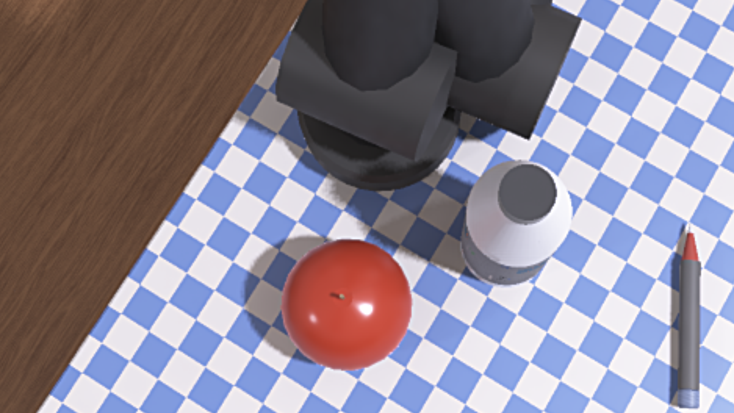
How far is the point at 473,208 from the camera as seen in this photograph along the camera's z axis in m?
0.617

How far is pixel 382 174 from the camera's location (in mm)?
719

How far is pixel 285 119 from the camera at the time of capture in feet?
2.510

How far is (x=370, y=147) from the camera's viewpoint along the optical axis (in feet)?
2.370

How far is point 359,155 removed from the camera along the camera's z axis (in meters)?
0.722

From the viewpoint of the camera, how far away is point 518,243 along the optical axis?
60.2 centimetres

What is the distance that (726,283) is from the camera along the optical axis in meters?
0.729
